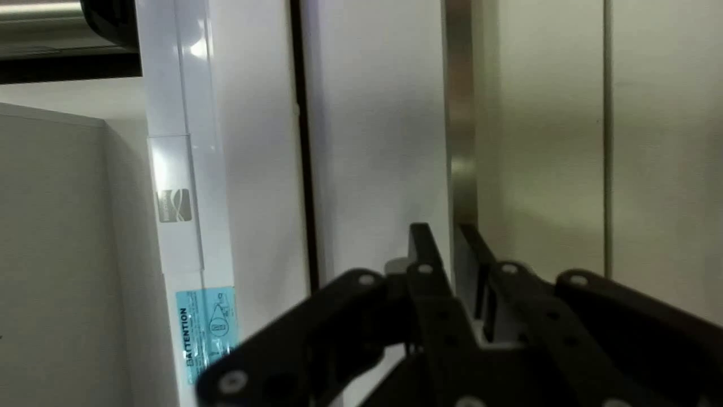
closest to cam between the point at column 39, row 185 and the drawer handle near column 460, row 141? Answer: drawer handle near column 460, row 141
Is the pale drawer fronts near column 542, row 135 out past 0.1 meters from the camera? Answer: Yes
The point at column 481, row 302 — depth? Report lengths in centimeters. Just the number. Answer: 13.3
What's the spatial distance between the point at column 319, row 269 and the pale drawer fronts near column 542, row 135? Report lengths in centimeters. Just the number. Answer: 13.2
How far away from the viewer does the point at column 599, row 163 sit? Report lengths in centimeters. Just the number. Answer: 21.0
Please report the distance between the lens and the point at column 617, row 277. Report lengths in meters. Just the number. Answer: 0.215
